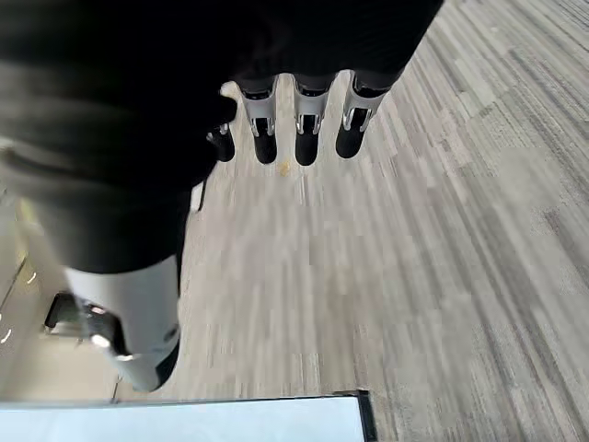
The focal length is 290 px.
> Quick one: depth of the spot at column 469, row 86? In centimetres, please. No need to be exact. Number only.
84
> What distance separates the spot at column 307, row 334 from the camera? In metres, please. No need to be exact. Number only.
1.15
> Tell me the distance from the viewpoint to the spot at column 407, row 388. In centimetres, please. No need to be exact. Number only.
77
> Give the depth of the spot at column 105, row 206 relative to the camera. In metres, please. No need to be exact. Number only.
0.06
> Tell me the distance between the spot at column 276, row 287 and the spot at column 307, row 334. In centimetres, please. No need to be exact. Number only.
35
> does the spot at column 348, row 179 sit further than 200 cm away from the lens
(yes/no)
No.
